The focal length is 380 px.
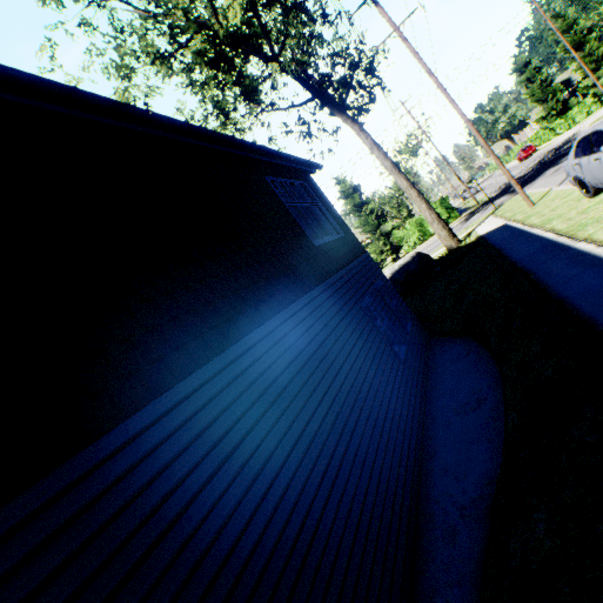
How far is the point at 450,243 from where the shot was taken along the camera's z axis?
62.3ft

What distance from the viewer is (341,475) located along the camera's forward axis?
4682mm

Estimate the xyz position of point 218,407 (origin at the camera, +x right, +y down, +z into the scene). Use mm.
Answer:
(-817, 1028, 3787)

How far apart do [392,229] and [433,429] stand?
3284 centimetres

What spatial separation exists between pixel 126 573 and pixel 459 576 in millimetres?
3572

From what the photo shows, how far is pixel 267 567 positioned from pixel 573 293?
552 centimetres

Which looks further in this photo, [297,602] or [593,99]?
[593,99]

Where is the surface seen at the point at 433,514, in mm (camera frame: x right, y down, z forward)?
(1823, 2922, 5333)

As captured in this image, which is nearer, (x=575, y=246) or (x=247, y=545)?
(x=247, y=545)

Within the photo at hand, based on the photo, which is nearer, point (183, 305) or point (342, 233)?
point (183, 305)

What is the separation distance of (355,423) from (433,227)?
52.3 ft

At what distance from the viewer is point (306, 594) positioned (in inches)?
134

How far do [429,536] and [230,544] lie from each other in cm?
314

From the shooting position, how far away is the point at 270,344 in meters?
5.08

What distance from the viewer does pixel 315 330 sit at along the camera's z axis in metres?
6.31

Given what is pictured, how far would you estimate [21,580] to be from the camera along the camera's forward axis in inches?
83.2

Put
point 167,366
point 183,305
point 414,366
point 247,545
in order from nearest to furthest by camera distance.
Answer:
point 247,545
point 167,366
point 183,305
point 414,366

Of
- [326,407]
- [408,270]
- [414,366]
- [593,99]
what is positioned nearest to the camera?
[326,407]

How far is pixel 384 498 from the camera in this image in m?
5.11

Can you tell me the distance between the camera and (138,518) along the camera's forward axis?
106 inches

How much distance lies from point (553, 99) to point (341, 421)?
59.1 metres

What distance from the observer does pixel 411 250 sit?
36.6 meters

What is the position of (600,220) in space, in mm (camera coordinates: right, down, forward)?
(6282, -1718, 7657)
